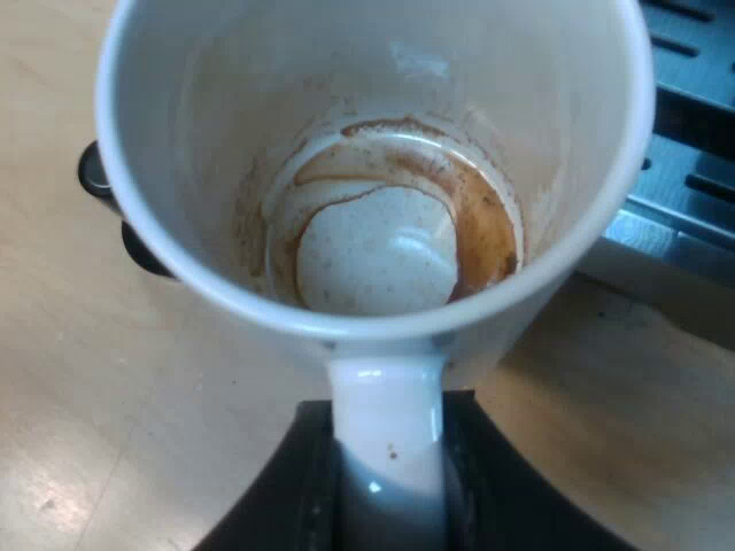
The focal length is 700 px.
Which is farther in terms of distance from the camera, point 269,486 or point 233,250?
point 233,250

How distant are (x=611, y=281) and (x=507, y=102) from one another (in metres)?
0.13

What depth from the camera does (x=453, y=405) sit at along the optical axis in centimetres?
10.4

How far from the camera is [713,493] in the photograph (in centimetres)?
26.7

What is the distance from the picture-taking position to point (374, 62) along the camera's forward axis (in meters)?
0.15

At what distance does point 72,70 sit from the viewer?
358 mm

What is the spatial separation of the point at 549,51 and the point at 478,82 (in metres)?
0.02

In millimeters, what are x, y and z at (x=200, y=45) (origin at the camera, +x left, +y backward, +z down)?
(30, -121, -42)

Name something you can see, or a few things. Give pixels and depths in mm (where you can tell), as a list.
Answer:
- mug [368,173]: 167 mm
- slotted metal tray [690,149]

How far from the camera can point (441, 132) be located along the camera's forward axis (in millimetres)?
161

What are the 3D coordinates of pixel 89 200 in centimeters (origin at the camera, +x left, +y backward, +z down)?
(13.7, -33.6, -4.2)

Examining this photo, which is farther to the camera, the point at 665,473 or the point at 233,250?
the point at 665,473

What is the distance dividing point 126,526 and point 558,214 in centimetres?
23.8

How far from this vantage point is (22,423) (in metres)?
0.31

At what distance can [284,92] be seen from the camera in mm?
148

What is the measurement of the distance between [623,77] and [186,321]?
24.5 cm

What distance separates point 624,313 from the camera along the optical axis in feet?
0.95

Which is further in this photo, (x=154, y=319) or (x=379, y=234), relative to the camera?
(x=154, y=319)
